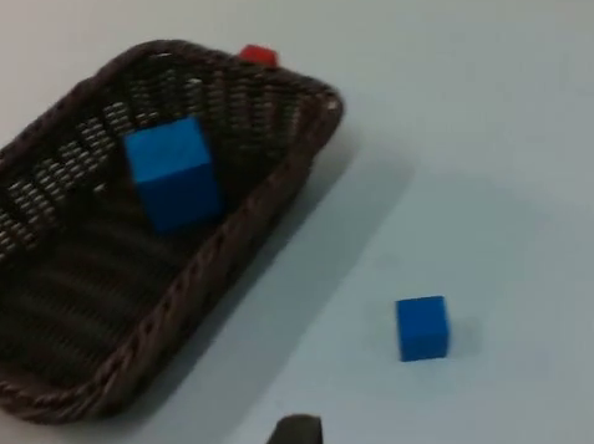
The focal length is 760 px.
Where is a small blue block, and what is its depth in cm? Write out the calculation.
Location: (422, 326)
Edges: (420, 297), (426, 359)
Apparent span = sqrt((426 - 420)**2 + (359 - 297)**2) = 62 px
Real span ~ 3.7 cm
Distance = focal length * real span / apparent span = 760 * 3.7 / 62 = 45.4 cm
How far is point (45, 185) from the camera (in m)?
0.531
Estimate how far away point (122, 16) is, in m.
0.746
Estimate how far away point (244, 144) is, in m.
0.584
